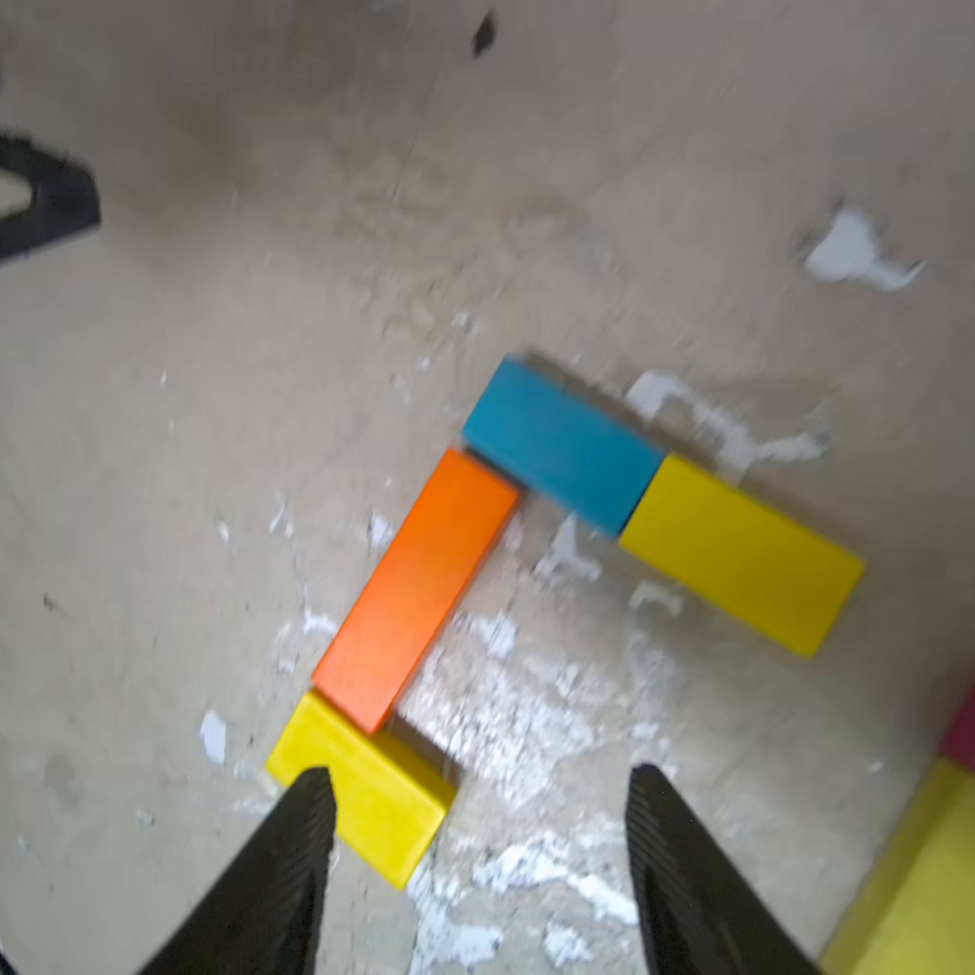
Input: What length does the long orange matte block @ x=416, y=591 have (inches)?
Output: That's around 3.6in.
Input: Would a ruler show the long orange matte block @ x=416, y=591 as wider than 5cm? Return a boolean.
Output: False
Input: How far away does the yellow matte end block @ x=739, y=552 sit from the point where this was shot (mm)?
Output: Close to 160mm.
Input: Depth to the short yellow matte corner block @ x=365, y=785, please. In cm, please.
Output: Roughly 18.0cm from the viewpoint.
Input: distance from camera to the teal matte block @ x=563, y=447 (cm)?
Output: About 17.5cm.
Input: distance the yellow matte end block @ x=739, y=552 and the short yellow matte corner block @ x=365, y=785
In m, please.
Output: Best guess: 0.136m.
